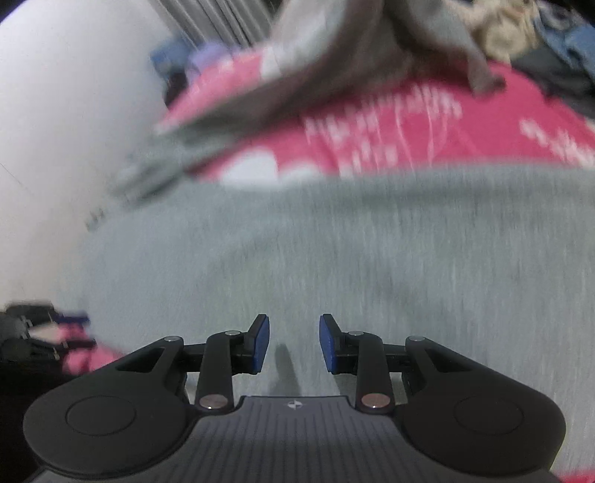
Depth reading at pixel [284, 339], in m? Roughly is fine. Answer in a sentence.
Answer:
It's roughly 0.18 m from the lens.
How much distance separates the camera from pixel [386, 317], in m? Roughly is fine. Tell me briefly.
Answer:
Around 0.16 m.
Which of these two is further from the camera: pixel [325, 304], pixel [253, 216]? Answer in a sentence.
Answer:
The farther one is pixel [253, 216].
